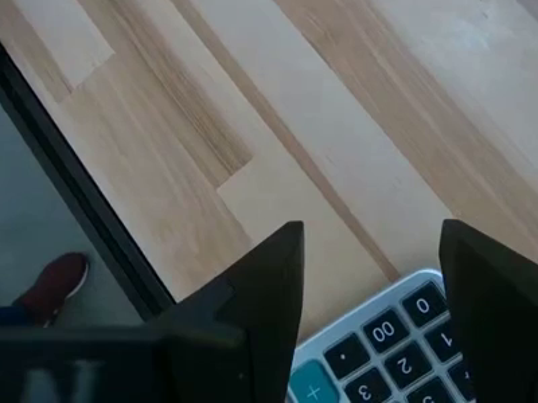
The grey calculator @ (383, 343) lies roughly 4 inches from the fingertips.
